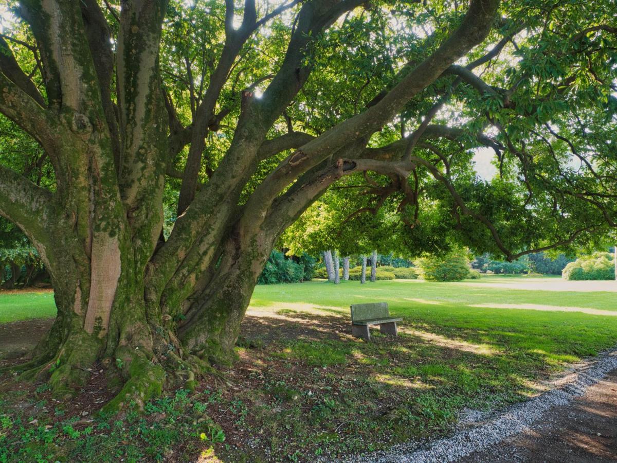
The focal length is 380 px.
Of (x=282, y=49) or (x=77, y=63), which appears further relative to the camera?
(x=282, y=49)

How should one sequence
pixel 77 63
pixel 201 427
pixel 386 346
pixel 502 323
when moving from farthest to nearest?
pixel 502 323, pixel 386 346, pixel 77 63, pixel 201 427

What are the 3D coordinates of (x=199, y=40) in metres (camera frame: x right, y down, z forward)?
(-2.52, -4.41, 8.72)

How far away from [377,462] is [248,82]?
34.0 ft

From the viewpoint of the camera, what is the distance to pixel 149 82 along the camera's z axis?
5.48m

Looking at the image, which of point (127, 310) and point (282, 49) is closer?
point (127, 310)

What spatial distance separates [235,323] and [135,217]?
91.1 inches

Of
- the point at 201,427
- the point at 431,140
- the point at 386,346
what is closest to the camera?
the point at 201,427

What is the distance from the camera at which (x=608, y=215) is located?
9836mm

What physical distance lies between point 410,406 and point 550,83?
463 centimetres

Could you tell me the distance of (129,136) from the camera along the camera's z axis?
5438 millimetres

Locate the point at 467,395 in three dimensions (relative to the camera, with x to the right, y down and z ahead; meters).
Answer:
(2.16, 2.23, 5.14)

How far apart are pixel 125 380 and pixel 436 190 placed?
1003 centimetres

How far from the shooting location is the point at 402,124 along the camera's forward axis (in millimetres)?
8211

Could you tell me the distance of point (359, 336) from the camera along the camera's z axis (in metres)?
9.20

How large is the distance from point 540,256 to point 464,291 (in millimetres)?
51617

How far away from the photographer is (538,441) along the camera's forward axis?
3.90m

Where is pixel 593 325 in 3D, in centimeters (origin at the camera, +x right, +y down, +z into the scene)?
(884, 293, 1168)

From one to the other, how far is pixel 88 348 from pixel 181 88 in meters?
7.34

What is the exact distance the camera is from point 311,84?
30.7 feet

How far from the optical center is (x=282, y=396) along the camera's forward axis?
471 centimetres

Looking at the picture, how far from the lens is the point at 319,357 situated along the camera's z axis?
690 cm

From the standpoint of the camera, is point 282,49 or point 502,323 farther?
point 502,323
